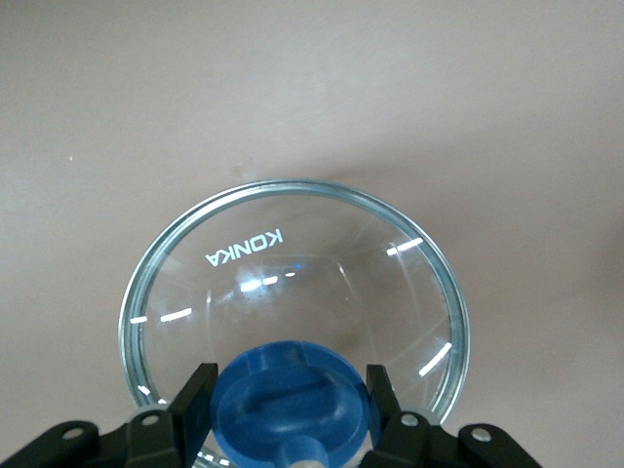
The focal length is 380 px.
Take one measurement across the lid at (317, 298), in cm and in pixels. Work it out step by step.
Real span ≈ 16.8 cm
Endpoints: (128, 287), (464, 307)
Span in pixels = √((464 − 128)² + (307 − 287)²) = 337 px
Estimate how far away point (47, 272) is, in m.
0.377
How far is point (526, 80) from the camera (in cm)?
31.6
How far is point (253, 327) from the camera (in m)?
0.321
